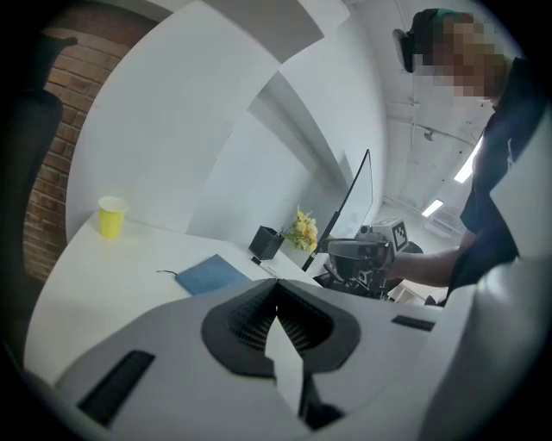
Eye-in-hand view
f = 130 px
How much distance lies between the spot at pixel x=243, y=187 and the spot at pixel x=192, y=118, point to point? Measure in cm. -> The distance is about 40.8 cm.
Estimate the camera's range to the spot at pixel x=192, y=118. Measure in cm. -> Somewhere near 26.4 cm.
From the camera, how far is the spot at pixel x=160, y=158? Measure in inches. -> Maybe 10.2 in.
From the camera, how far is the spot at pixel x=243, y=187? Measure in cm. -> Maybe 65.2 cm.
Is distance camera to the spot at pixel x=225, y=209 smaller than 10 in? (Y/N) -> N
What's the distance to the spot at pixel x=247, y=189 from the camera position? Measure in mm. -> I'd say 672 mm.
